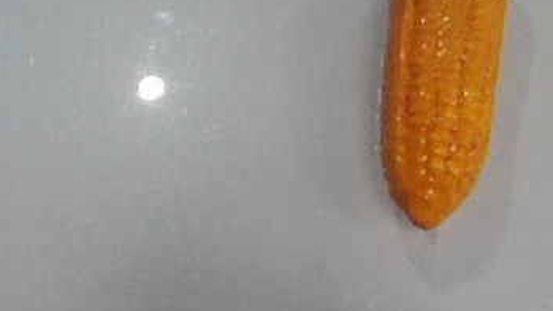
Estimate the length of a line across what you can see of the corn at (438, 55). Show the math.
Actual span ≈ 4.0 cm
Edge pixels: (387, 48), (499, 64)
Apparent span = √((499 - 387)² + (64 - 48)²) = 113 px
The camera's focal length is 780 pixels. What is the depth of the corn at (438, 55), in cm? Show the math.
Depth = focal length × actual span / apparent span = 780 × 4.0 / 113 = 27.6 cm
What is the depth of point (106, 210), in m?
0.310
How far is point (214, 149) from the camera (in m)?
0.316
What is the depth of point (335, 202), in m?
0.303
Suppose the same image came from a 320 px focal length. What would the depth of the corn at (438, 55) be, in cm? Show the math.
Depth = focal length × actual span / apparent span = 320 × 4.0 / 113 = 11.3 cm
